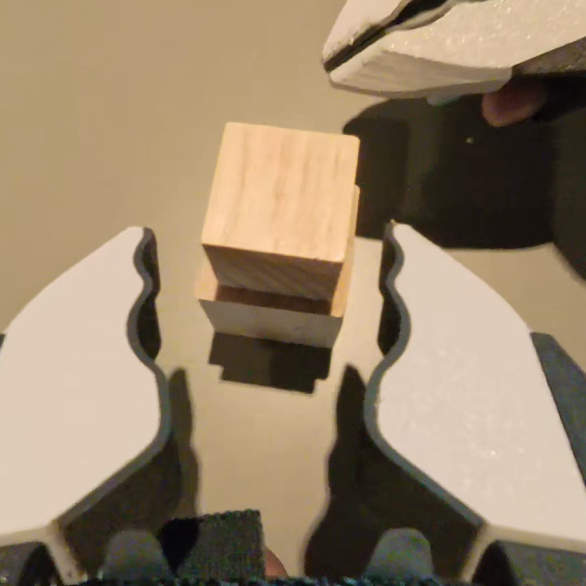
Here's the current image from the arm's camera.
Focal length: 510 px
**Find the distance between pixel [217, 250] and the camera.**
It's about 0.138 m away.

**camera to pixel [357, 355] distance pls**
I'd estimate 0.217 m.

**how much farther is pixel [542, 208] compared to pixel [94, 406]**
About 0.160 m further away.

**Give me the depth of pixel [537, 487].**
It's 0.070 m away.

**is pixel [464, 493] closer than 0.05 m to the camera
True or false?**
false

